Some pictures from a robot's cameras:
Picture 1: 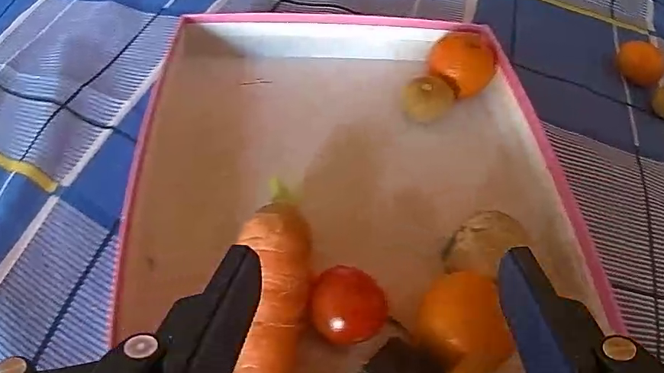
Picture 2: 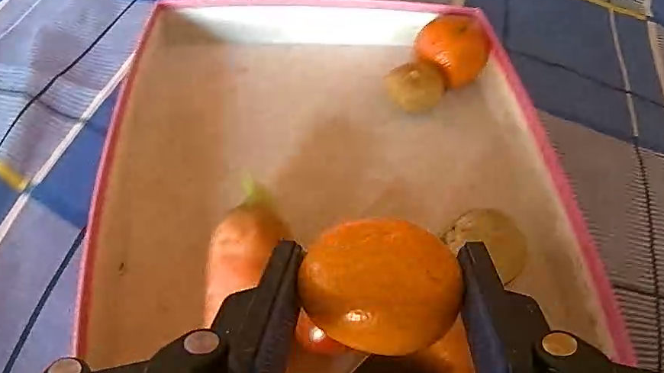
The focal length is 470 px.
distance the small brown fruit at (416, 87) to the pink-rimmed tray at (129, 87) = 0.137 m.
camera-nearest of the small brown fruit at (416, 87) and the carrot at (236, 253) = The carrot.
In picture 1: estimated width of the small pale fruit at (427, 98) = 0.029 m.
